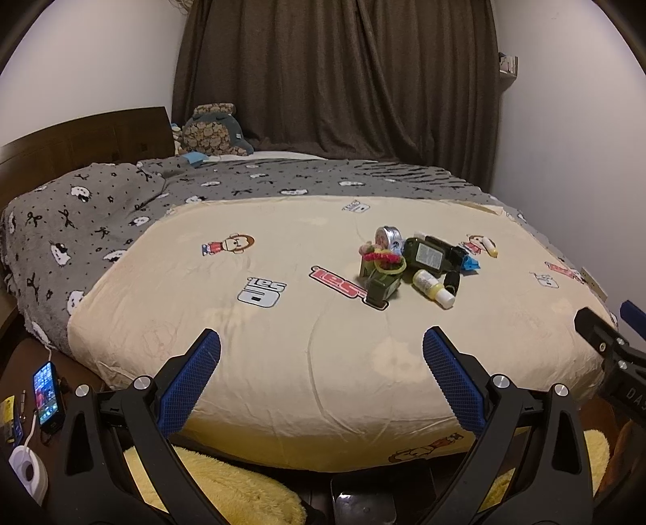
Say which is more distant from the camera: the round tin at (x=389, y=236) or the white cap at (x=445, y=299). round tin
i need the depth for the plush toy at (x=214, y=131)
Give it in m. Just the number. 1.470
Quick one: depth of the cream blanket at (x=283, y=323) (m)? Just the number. 0.323
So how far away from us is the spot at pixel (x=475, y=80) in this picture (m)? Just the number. 1.263
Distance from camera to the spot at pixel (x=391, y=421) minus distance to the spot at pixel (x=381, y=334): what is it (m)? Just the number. -0.067
